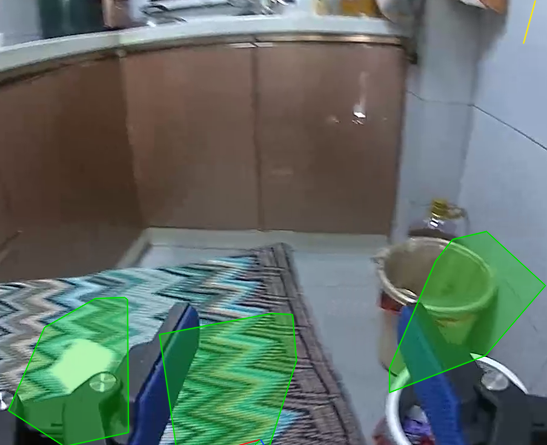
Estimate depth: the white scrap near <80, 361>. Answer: 31.3 cm or so.
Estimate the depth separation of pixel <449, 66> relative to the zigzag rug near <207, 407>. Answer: Roughly 50.9 cm farther from the camera.
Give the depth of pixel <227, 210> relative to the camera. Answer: About 128.4 cm from the camera.
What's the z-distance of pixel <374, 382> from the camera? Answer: Around 81.9 cm.
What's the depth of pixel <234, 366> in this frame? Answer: It's about 34.2 cm away.
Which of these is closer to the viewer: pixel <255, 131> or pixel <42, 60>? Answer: The closer one is pixel <42, 60>.
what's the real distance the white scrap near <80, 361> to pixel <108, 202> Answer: approx 85.3 cm
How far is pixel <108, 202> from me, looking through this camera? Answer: About 107.8 cm.
